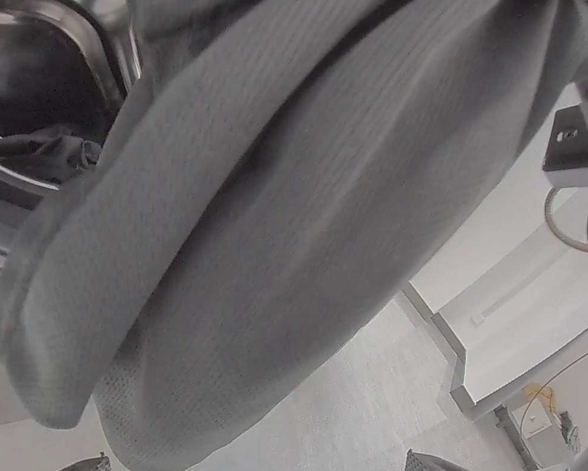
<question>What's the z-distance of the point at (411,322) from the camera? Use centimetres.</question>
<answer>191.9 centimetres or so.</answer>
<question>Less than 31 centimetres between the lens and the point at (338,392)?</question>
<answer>no</answer>
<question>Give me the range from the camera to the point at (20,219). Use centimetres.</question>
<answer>It's 16.1 centimetres away.</answer>
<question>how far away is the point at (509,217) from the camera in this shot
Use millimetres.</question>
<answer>Maybe 1980 millimetres.</answer>
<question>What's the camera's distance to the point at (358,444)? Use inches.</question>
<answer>I'd estimate 25.6 inches.</answer>
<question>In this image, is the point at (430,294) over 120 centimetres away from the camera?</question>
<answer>yes</answer>
